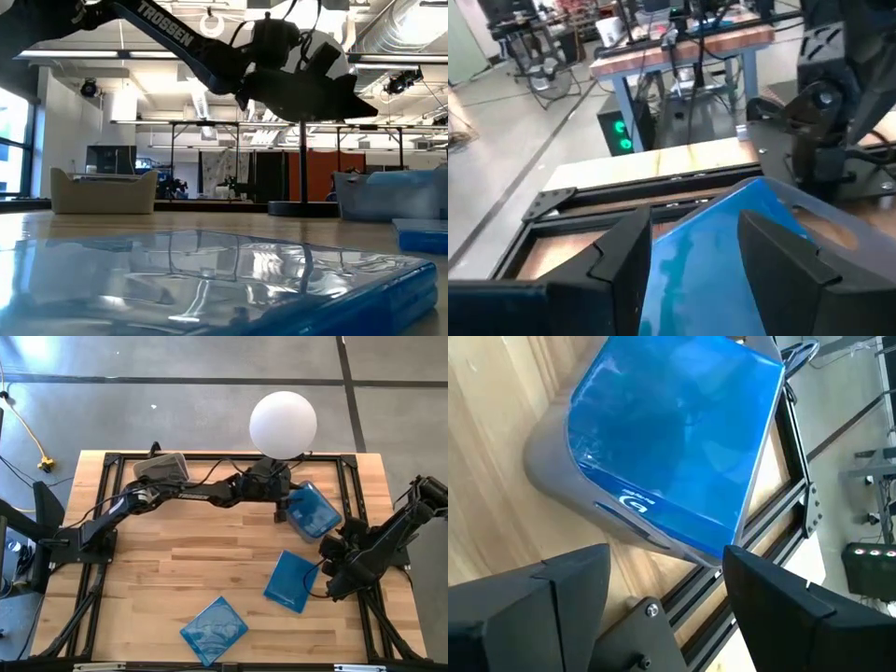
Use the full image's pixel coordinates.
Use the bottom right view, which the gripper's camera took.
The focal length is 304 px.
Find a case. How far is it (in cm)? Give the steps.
Location: (679, 439)
Opposite edges: (554, 406), (760, 460)
Apparent size = √((760 - 554)² + (460 - 406)²) = 213 px
Physical size ≈ 14.5 cm
Distance from the camera = focal length · physical size / apparent size = 304 · 14.5 / 213 = 20.7 cm
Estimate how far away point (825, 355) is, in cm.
268.9
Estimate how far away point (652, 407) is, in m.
0.200
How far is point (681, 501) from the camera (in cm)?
18.8
